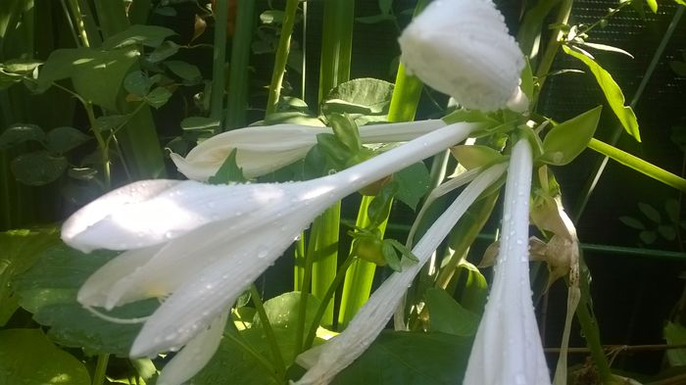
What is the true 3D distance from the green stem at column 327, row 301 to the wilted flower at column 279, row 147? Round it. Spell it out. Five centimetres
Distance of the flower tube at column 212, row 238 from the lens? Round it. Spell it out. Twenty-four centimetres
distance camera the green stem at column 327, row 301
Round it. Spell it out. Thirty-one centimetres
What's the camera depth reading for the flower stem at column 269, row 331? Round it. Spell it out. Thirty-three centimetres
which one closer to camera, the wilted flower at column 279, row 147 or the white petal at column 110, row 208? The white petal
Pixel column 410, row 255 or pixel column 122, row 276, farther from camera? Pixel column 410, row 255
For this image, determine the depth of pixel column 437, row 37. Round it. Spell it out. Twenty-three centimetres
